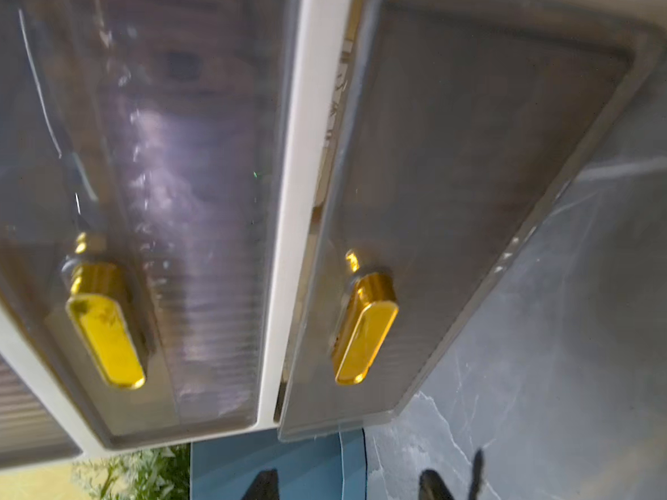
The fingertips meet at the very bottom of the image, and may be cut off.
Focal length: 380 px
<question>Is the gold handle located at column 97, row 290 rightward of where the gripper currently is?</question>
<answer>no</answer>
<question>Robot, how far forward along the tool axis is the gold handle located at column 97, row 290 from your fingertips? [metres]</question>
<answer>roughly 0.021m</answer>
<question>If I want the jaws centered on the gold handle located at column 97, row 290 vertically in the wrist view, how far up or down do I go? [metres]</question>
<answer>up: 0.041m</answer>
